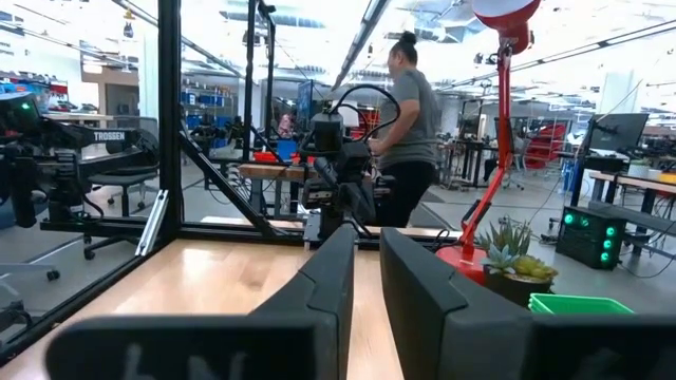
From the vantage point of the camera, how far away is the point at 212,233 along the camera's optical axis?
0.759m

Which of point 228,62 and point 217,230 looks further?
point 228,62

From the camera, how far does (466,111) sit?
17.679 ft

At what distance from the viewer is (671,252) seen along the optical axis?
3.152 meters

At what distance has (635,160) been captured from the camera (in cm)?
328.9

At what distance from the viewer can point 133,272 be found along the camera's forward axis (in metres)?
0.580

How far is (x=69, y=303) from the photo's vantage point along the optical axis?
0.462m

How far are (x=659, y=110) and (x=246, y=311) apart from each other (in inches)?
218.34

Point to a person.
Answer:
(407, 126)

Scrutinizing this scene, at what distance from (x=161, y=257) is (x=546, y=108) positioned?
230.15 inches

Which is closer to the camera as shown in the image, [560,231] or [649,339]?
[649,339]

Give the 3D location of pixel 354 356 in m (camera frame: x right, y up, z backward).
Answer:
(0.020, -0.200, -0.411)

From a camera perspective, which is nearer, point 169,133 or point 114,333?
point 114,333

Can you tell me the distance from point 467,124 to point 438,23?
5.029 feet

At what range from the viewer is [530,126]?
5136 mm

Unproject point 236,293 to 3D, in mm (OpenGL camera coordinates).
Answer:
(-159, -162, -537)

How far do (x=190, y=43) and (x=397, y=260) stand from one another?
16.152 ft

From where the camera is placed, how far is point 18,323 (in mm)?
427
